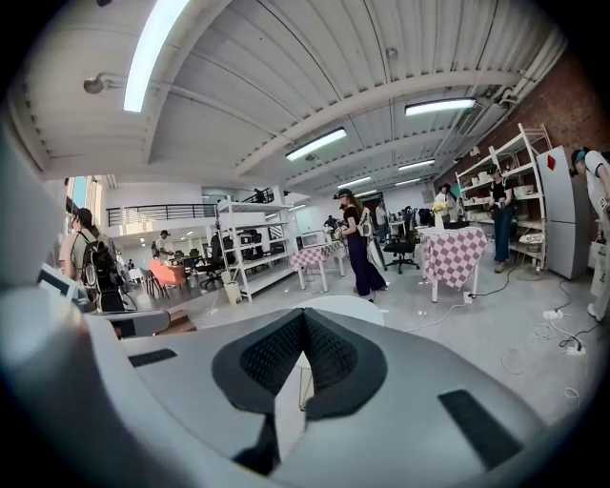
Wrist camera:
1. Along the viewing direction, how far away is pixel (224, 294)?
Estimated at 2.50 metres.
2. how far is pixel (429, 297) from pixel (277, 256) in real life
Straight line: 2.82 metres.
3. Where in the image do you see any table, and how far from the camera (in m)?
(342, 308), 0.66 metres
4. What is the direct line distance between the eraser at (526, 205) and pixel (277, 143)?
I'd need a view that shows the eraser, and this one doesn't.
